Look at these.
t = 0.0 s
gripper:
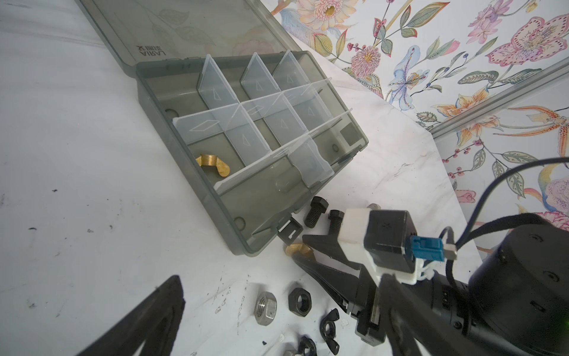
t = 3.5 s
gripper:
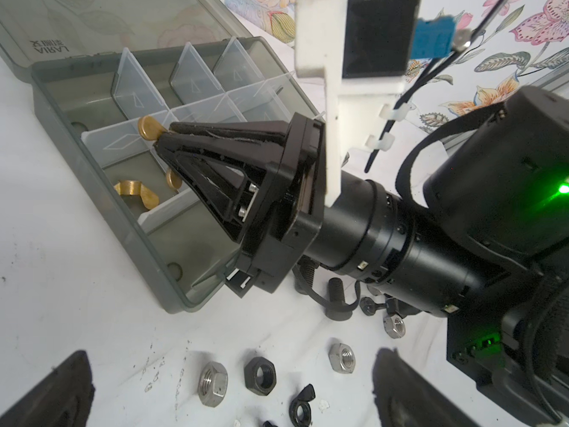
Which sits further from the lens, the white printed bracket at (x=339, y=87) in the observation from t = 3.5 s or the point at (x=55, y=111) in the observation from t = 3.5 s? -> point at (x=55, y=111) in the observation from t = 3.5 s
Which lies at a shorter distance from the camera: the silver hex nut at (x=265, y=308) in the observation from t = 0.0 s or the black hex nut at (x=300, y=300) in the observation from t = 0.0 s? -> silver hex nut
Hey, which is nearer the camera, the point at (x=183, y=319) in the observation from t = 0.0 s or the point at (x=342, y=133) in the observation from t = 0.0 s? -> point at (x=183, y=319) in the observation from t = 0.0 s
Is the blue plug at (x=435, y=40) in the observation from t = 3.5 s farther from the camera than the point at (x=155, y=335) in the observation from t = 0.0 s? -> Yes.
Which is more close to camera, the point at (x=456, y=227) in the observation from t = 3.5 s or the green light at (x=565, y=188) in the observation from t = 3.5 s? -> green light at (x=565, y=188) in the observation from t = 3.5 s
